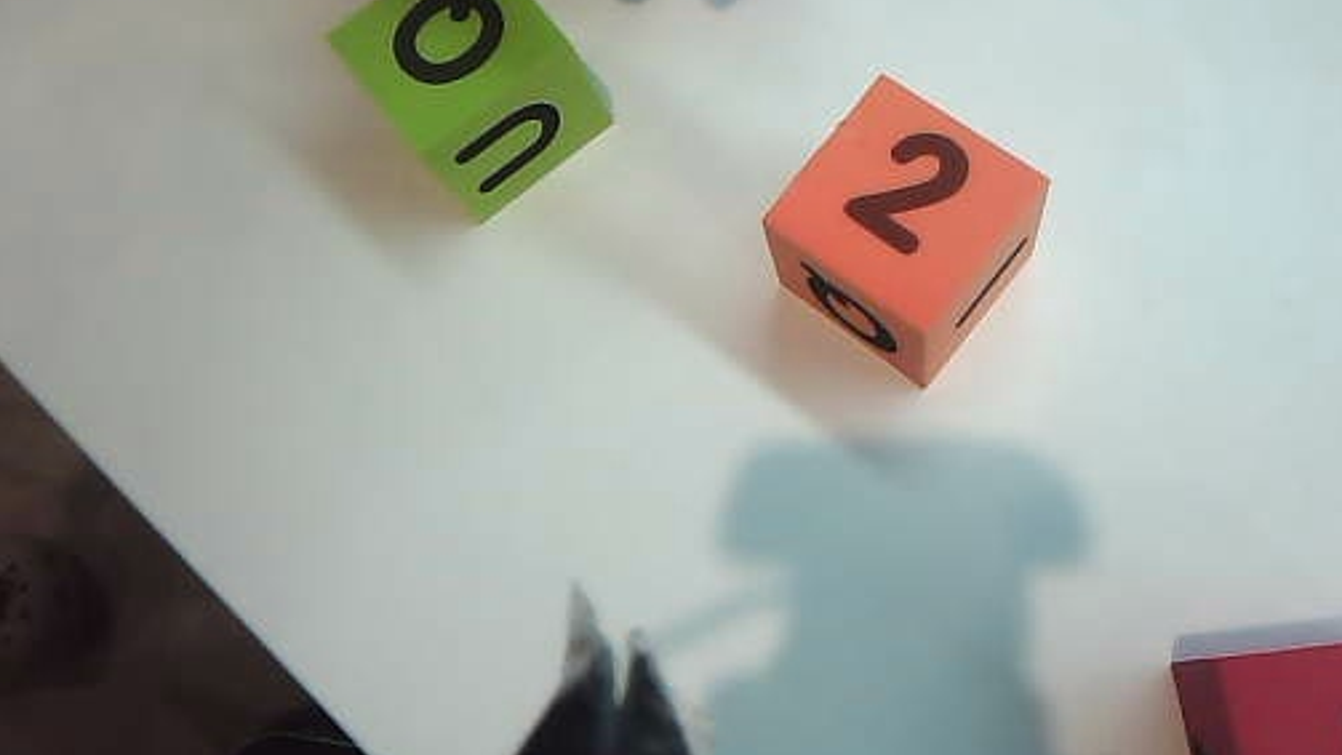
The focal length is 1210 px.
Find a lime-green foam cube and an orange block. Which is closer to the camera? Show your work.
Lime-green foam cube: pixel (457, 52), depth ≈ 33.0 cm
Orange block: pixel (908, 220), depth ≈ 29.4 cm
Compare the depths: 29.4 < 33.0
Closer to the camera: orange block
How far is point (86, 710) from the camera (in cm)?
110.9
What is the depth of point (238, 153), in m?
0.387
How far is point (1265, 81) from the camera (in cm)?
34.9
